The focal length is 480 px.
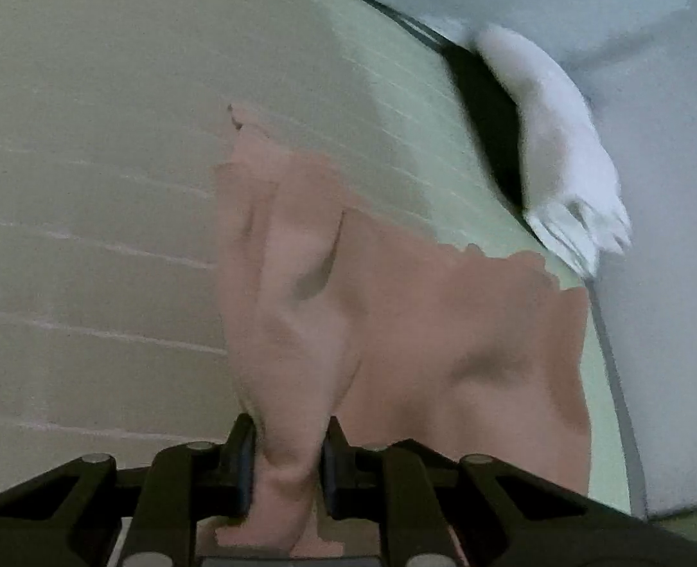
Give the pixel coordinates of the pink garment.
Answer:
[387, 308]

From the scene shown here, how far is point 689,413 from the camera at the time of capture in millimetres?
551

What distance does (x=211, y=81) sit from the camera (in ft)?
0.955

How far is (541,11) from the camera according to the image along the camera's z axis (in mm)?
599

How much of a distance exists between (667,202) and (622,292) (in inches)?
6.39

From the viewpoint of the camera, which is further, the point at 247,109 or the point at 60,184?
the point at 247,109

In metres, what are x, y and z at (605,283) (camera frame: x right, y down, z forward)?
(0.407, -0.006, 0.679)

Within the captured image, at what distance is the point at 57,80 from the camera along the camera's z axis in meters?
0.208

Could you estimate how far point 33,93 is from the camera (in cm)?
19.6

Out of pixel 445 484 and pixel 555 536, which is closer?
pixel 555 536

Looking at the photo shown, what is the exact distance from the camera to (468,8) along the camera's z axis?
59.3cm

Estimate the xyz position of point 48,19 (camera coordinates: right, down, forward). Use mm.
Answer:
(-176, -167, 218)

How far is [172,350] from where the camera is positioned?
0.664ft

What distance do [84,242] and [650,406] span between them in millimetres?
731

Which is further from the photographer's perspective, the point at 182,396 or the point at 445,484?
the point at 182,396

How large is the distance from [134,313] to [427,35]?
59.4 centimetres

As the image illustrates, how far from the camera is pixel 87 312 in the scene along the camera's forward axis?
18.1 cm

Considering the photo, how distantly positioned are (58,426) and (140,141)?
15.5 cm
